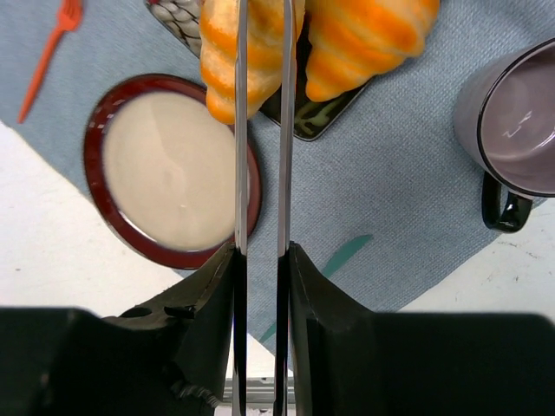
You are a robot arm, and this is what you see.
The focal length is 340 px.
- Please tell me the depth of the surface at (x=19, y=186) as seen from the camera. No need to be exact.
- ~43 centimetres
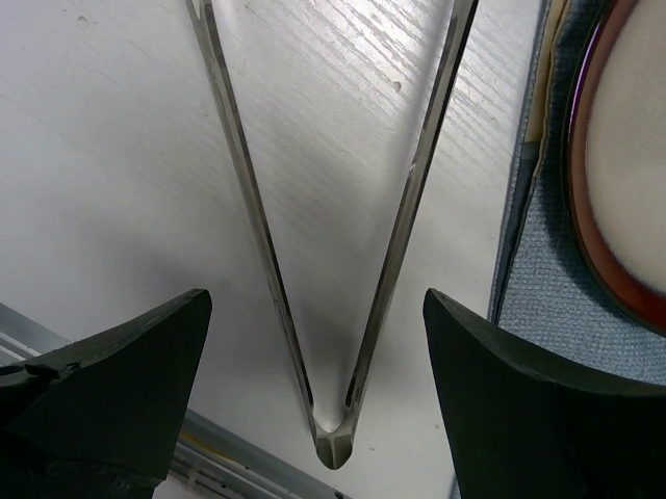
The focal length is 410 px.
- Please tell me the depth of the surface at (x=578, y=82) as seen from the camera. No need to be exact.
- ~15 centimetres
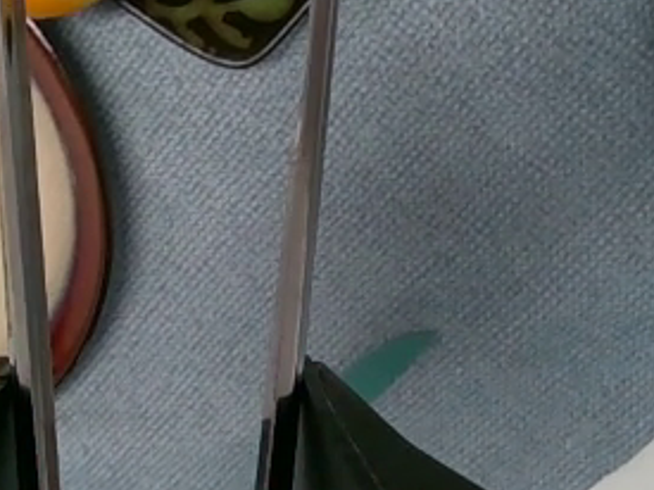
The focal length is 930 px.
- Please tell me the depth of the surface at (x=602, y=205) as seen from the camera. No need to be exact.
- ~30 centimetres
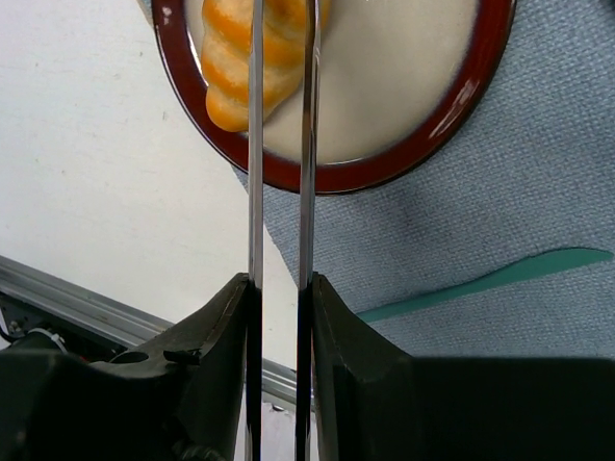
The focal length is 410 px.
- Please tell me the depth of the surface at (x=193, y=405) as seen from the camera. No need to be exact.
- ~7 centimetres
